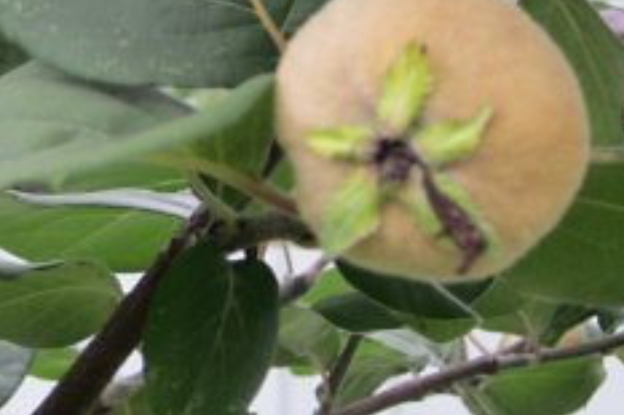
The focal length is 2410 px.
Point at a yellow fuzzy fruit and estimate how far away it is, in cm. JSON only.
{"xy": [451, 100], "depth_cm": 38.3}
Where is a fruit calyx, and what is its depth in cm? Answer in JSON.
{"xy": [405, 164], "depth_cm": 38.1}
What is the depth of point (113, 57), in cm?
44.2
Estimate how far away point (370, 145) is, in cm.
38.3
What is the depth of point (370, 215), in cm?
38.3
